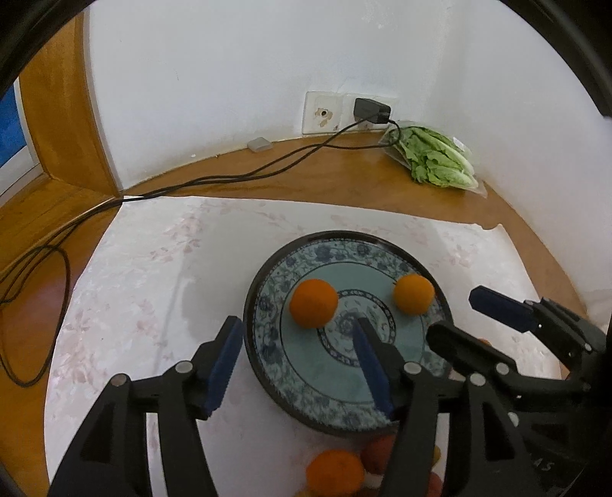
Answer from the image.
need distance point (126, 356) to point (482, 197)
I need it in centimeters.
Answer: 64.2 cm
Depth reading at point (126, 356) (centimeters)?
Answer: 14.0 cm
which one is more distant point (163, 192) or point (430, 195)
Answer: Point (430, 195)
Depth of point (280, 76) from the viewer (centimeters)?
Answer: 28.8 cm
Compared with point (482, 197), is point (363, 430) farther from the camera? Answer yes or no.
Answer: No
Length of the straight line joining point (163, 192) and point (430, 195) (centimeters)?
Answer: 40.9 cm
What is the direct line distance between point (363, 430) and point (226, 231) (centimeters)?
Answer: 21.6 cm
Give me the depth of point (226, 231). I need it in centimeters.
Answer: 23.5 cm
